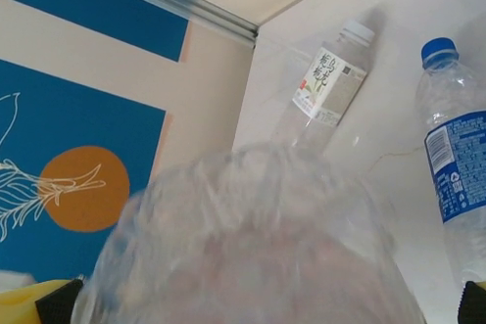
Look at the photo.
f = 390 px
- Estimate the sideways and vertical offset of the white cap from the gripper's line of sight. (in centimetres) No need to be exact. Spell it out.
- Right by ten centimetres, up by one centimetre.
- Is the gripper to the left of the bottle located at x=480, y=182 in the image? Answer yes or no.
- Yes.
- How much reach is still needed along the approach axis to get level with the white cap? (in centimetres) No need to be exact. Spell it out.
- Forty-three centimetres.
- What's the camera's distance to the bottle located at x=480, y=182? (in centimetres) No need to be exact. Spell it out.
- Twenty-seven centimetres.
